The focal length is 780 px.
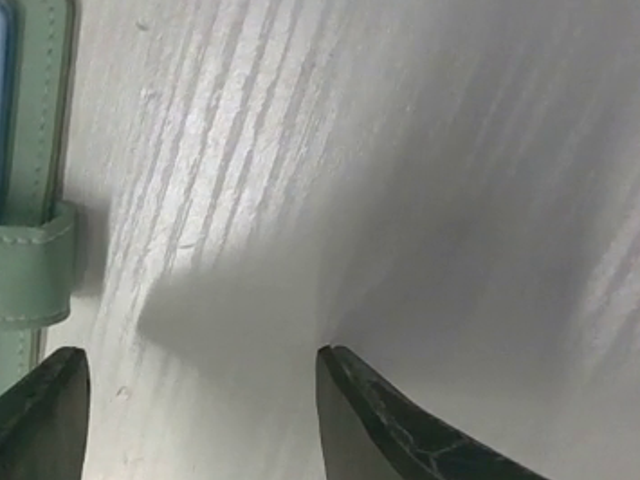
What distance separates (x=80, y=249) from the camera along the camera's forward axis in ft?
0.52

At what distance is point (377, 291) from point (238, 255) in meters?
0.03

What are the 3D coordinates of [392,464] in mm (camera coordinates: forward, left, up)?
(90, -8, -26)

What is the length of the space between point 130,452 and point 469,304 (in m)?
0.08

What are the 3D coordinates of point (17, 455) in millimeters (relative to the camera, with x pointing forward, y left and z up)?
(88, 36, -26)

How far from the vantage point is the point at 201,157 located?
149mm

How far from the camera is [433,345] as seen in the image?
0.485 feet

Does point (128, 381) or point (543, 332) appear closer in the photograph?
point (543, 332)

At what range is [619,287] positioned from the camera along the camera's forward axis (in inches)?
5.47

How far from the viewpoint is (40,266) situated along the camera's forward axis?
0.473ft

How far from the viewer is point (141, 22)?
0.15 meters

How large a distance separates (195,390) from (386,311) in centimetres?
4.4

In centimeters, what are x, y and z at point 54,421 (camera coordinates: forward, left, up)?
(11.0, 3.9, -2.7)

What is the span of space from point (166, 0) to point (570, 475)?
0.11 metres

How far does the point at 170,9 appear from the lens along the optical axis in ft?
0.47

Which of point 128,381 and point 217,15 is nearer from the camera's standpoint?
point 217,15

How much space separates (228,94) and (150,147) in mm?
19

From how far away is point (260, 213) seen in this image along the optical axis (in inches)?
5.86

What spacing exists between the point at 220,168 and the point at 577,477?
87mm

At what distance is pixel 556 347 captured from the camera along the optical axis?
143 mm
